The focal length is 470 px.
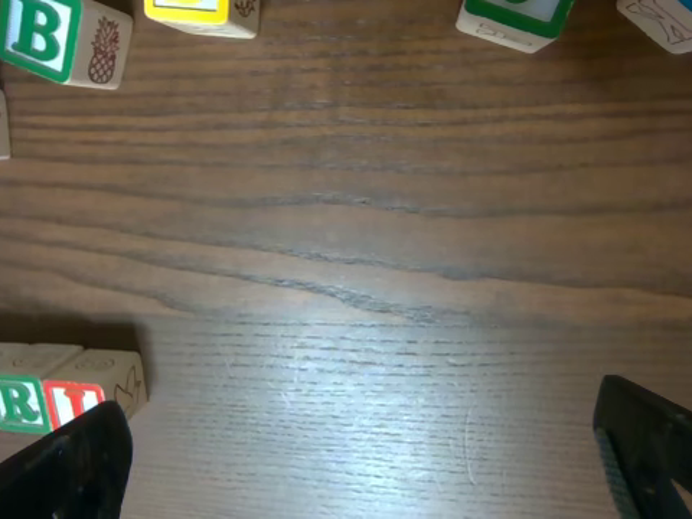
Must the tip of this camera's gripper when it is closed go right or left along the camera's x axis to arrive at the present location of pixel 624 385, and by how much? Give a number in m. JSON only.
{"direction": "right", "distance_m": 0.052}

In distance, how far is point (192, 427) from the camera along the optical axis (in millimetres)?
238

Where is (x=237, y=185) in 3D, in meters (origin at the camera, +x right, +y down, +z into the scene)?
(-0.046, -0.031, 0.198)

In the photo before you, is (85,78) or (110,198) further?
(110,198)

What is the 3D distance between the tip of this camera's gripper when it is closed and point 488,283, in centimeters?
11.7

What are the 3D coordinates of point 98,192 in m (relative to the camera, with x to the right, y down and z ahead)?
(-0.111, -0.030, 0.210)

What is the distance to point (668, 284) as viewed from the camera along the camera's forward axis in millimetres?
181

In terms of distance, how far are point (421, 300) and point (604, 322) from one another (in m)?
0.07

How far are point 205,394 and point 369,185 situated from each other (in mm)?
132

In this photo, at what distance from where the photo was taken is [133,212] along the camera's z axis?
21.0 centimetres

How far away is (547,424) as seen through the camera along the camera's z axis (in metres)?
0.21

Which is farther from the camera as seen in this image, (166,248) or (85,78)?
(166,248)

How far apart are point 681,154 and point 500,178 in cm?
6.4

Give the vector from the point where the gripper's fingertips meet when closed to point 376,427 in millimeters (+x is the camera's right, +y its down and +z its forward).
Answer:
(15, 45, 126)

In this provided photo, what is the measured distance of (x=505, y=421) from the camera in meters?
0.21

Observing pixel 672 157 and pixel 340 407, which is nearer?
pixel 672 157

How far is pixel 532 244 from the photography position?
186 mm

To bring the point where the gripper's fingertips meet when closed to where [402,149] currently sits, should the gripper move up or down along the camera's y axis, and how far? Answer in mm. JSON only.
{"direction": "up", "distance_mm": 78}

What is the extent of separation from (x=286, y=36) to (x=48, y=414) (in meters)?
0.20

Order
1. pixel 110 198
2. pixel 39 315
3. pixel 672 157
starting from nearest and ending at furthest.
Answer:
pixel 672 157
pixel 110 198
pixel 39 315

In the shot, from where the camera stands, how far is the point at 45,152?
0.21 meters

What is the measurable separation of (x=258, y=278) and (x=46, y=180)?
0.11 meters

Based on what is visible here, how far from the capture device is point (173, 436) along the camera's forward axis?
0.24 meters

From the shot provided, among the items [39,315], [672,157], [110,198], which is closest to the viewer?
[672,157]

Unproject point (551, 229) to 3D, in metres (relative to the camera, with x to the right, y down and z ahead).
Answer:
(0.081, -0.012, 0.183)

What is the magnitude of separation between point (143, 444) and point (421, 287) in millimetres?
170

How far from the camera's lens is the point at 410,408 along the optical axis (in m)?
0.21
